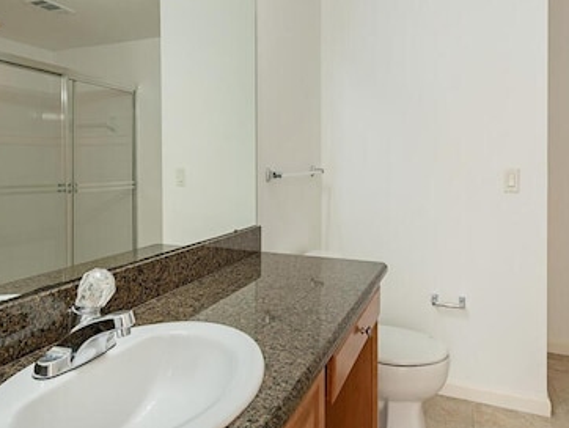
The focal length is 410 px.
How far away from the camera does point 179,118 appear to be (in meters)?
1.26

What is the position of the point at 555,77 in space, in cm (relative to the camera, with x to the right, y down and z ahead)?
(167, -84, 235)

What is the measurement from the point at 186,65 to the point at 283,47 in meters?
0.71

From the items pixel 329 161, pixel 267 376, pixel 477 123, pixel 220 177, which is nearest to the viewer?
pixel 267 376

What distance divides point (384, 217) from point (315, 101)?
29.2 inches

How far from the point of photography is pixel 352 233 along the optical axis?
7.64 feet

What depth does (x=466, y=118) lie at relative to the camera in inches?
78.2

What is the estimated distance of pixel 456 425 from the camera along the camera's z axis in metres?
1.94

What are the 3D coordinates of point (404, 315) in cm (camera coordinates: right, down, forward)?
(65, 52, 224)

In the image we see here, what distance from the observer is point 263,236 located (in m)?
1.73

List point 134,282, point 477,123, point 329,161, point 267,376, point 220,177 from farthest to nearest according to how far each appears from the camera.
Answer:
1. point 329,161
2. point 477,123
3. point 220,177
4. point 134,282
5. point 267,376

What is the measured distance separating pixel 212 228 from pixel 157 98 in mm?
470

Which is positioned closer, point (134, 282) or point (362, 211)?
point (134, 282)

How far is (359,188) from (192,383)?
1.62 m

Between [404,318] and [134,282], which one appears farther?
[404,318]

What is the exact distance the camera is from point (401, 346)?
1.81m

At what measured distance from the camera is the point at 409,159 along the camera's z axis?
214 cm

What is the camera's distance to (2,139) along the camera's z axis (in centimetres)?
80

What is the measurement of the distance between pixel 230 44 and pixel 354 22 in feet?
3.48

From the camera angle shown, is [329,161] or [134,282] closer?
[134,282]

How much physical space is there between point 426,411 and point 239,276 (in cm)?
133

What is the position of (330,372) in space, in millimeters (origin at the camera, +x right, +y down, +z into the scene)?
(106, 334, 943)

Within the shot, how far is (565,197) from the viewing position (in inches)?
95.9
